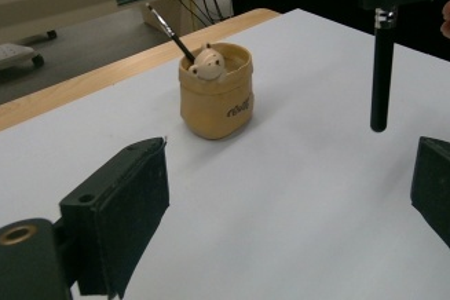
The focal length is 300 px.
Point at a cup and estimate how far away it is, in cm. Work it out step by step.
Position in the image: (216, 94)
Edge pixels: (181, 92), (251, 89)
Apparent span = √((251 - 181)² + (92 - 89)²) = 70 px
Real span ≈ 7.3 cm
Depth = focal length · real span / apparent span = 300 · 7.3 / 70 = 31.3 cm
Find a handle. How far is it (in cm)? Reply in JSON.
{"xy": [381, 73], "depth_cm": 19.1}
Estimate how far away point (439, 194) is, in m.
0.085
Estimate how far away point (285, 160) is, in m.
0.309
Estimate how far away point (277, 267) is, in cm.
22.8
